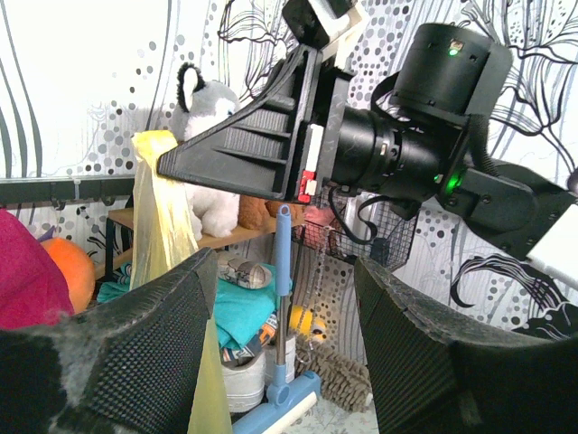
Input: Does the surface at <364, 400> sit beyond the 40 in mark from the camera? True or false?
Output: False.
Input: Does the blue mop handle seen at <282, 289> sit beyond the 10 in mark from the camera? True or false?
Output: True.
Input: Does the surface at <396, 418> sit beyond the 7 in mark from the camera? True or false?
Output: False.
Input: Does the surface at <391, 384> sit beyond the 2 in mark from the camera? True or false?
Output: True.
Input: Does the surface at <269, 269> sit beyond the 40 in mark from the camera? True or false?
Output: False.
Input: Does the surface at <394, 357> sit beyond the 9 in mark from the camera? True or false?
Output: False.
